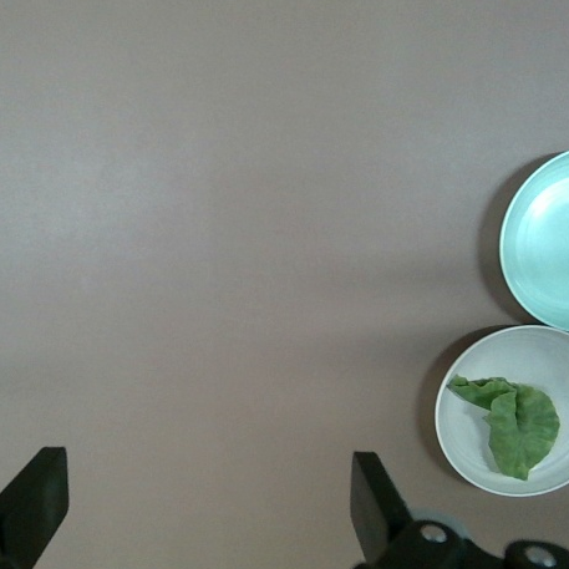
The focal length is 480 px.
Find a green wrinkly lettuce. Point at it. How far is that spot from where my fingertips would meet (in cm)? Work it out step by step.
Where the fingertips would meet: at (210, 475), depth ≈ 16.4 cm
Green wrinkly lettuce: at (523, 418), depth ≈ 52.3 cm
Forward = object depth - fingertip depth = 52.3 - 16.4 = 35.9 cm
Right of the fingertips ≈ 31.9 cm
Down from the fingertips ≈ 7.5 cm
Distance = √(forward² + right² + down²) = √(35.9² + 31.9² + 7.5²) = 48.6 cm
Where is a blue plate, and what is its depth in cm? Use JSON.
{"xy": [567, 240], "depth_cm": 52.0}
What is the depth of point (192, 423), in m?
0.561
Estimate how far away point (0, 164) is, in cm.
52.6
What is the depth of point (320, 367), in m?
0.549
